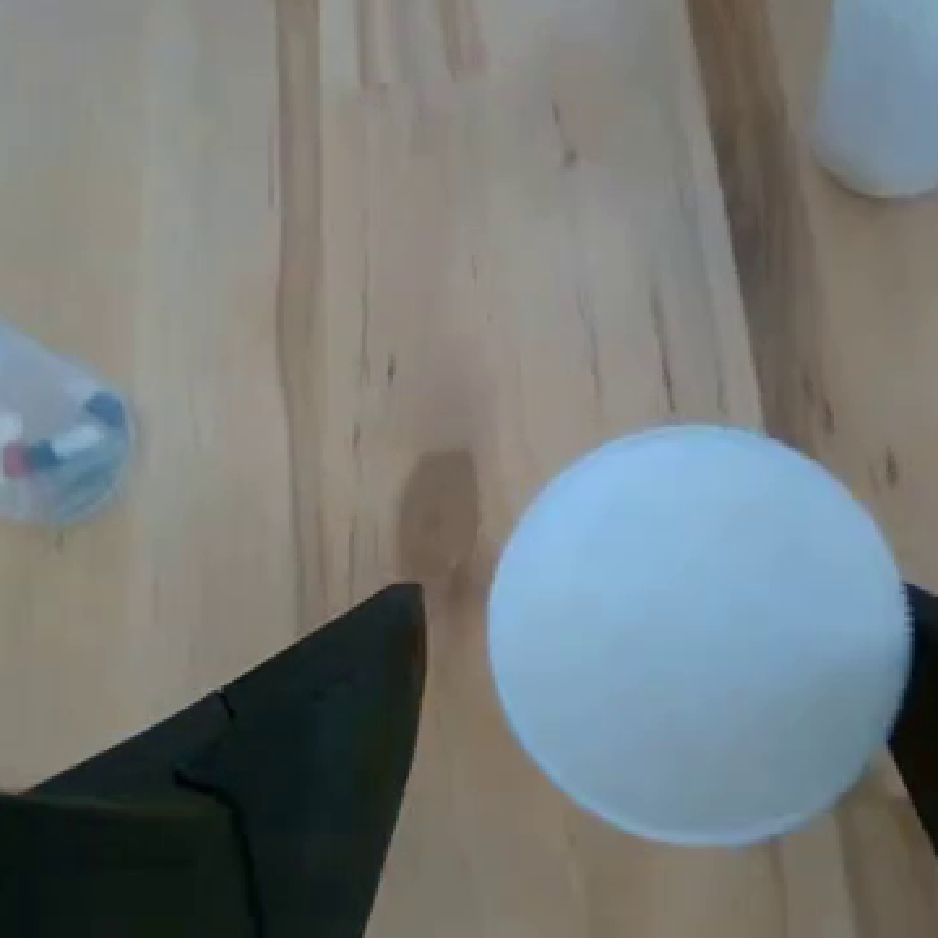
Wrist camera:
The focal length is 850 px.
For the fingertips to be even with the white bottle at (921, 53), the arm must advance 5.5 cm.
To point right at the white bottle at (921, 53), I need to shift 4.5 cm to the right and 7.1 cm up.
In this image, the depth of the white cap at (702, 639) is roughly 8.7 cm.
